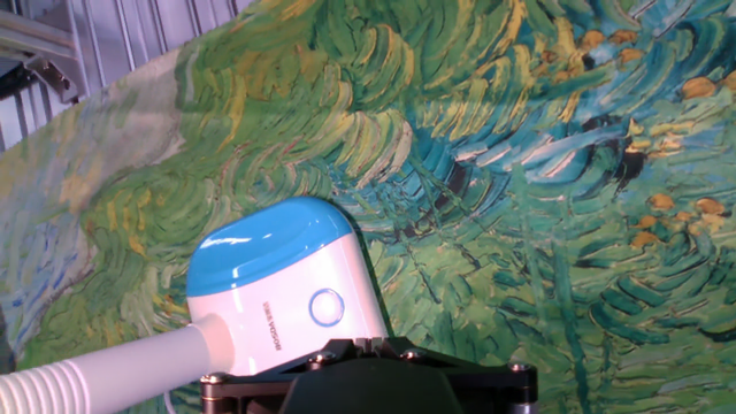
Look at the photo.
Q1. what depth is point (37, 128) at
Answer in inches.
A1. 20.9 inches

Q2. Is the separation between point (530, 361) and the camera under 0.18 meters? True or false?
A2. false

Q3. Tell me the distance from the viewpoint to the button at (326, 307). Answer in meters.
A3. 0.362 meters

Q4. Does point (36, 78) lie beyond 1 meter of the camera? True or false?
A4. false

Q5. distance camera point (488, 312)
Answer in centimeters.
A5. 34.6 centimeters

